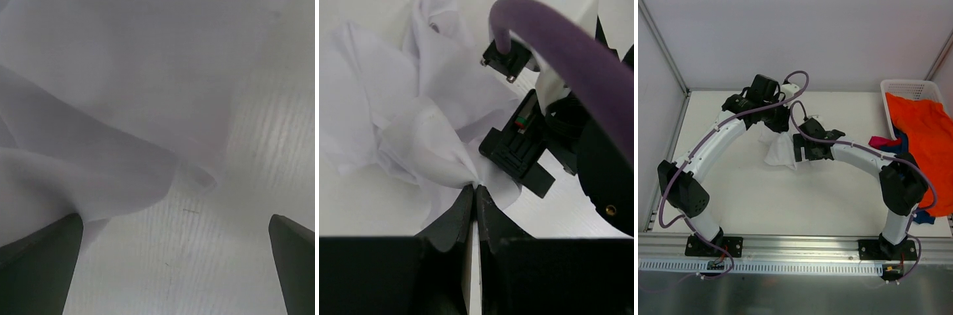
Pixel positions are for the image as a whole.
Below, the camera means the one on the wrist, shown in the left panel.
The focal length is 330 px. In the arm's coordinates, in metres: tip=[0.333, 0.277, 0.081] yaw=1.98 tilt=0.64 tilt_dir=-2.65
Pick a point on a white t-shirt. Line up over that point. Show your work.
White t-shirt: pixel (74, 100)
Where the gripper would land: (179, 182)
Error right in the image ≈ -0.058 m
Error up in the image ≈ 0.051 m
Image right, in the arm's axes = (cos(yaw), sin(yaw)) = (cos(1.98), sin(1.98)) = (-0.398, 0.917)
Image up, in the arm's axes = (-sin(yaw), cos(yaw)) = (-0.917, -0.398)
Move = error right × image right + error up × image up = -0.058 × (-0.398, 0.917) + 0.051 × (-0.917, -0.398) = (-0.024, -0.073) m
Goal = tip + move = (0.333, 0.277) + (-0.024, -0.073) = (0.309, 0.204) m
Length of the move = √((-0.024)² + (-0.073)²) = 0.077 m
Lined up before the move (within 0.02 m)? 0.077 ≥ 0.02, so no
